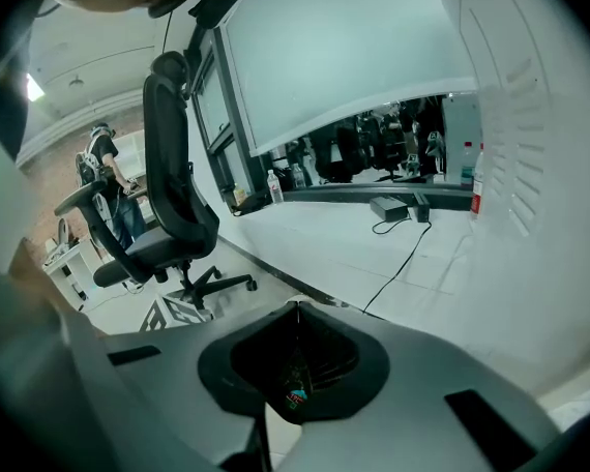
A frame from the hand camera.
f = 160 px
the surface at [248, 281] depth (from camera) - 90.9 cm
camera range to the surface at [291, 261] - 72.5 cm
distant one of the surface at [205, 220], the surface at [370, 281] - the surface at [205, 220]
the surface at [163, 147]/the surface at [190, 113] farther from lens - the surface at [190, 113]
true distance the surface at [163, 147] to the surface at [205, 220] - 32.6 cm
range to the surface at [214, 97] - 111.7 cm
